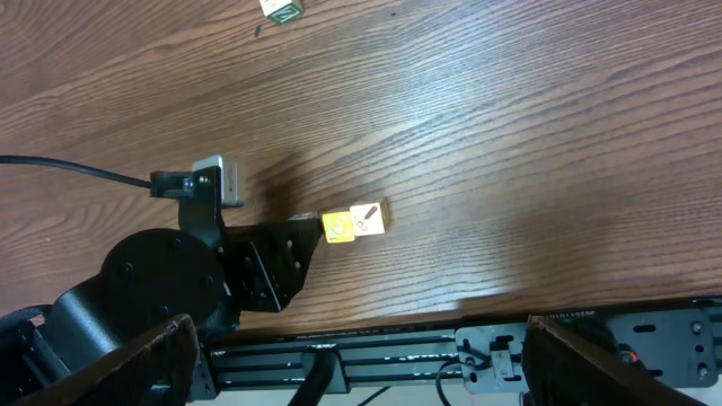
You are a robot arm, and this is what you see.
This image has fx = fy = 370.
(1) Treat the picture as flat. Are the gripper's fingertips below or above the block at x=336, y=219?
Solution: Below.
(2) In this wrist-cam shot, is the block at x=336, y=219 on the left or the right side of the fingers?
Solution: Left.
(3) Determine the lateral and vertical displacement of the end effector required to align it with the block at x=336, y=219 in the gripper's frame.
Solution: Left by 2.3 centimetres and down by 9.5 centimetres.
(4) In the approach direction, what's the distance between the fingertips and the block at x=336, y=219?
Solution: About 25.0 centimetres.
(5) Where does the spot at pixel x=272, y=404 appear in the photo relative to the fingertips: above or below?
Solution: Below.
